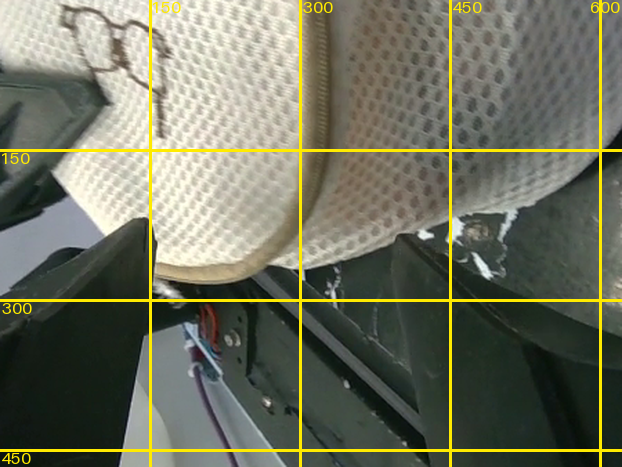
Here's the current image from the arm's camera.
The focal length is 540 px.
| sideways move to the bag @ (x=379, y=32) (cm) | right 2.7 |
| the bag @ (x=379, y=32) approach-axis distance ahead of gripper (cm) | 2.9 |
